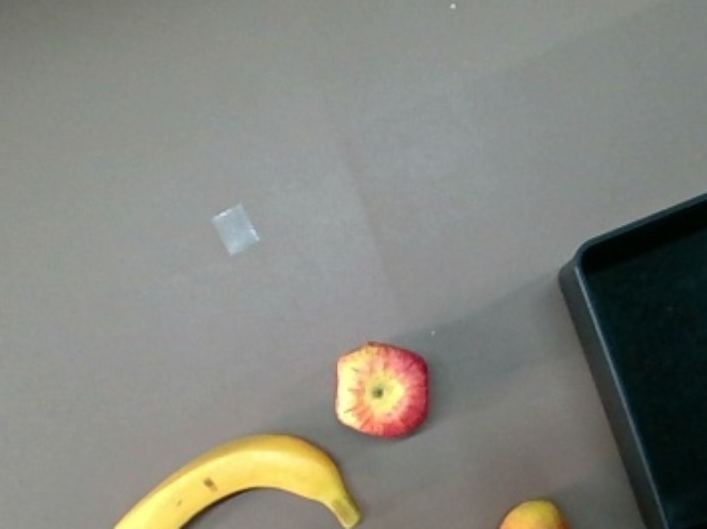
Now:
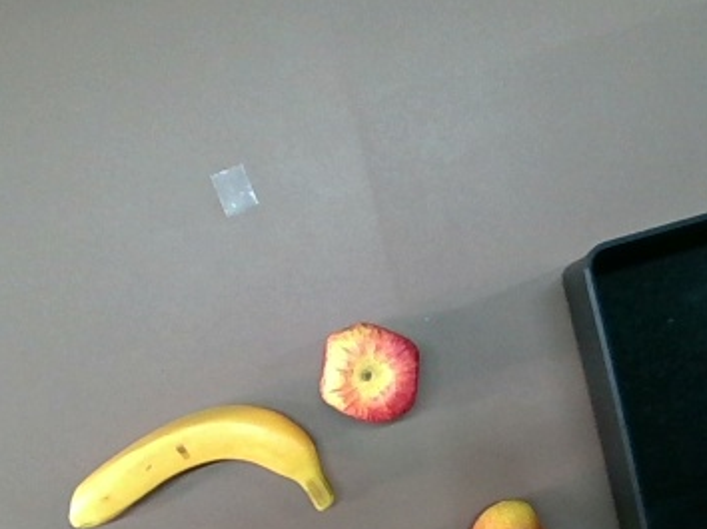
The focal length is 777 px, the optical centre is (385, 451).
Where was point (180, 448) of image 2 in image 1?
[207, 481]
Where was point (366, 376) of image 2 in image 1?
[378, 393]
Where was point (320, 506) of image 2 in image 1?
[347, 524]
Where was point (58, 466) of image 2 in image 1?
[94, 510]
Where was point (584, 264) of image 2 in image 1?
[574, 263]
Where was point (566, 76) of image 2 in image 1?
[542, 85]
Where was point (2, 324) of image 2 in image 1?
[29, 380]
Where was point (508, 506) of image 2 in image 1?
[530, 506]
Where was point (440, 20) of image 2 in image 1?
[414, 46]
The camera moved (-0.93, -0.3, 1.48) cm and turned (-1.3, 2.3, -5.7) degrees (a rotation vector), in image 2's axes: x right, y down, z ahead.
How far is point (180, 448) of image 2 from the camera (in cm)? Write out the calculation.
In image 1: (207, 481)
Lens distortion: small
With the camera's turn undone = (207, 481) rotated by (1.3, -2.3, 5.7) degrees = (173, 444)
Disparity in x = 173 − 180 = -7 px, too small to triangulate
Depth by eye ≈ 53.1 cm
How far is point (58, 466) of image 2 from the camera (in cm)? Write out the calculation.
In image 1: (94, 510)
Lens distortion: small
With the camera's turn undone = (94, 510) rotated by (1.3, -2.3, 5.7) degrees = (55, 462)
Disparity in y = 462 − 466 = -4 px, too small to triangulate
Depth by eye ≈ 56.9 cm
